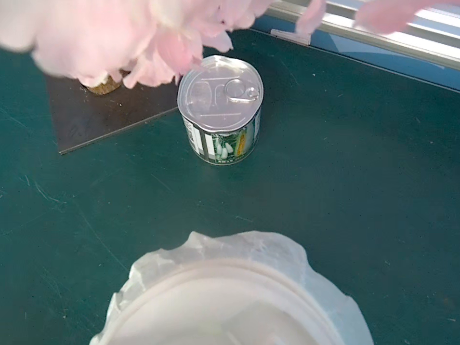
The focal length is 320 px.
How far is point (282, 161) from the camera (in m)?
0.334
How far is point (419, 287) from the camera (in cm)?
28.2
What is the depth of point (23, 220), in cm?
33.1
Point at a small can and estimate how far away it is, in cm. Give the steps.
Pixel: (220, 92)
Edges: (178, 105), (260, 115)
Apparent size = √((260 - 178)² + (115 - 105)²) = 83 px
Actual size ≈ 7.4 cm
Depth = focal length · actual size / apparent size = 320 · 7.4 / 83 = 28.5 cm
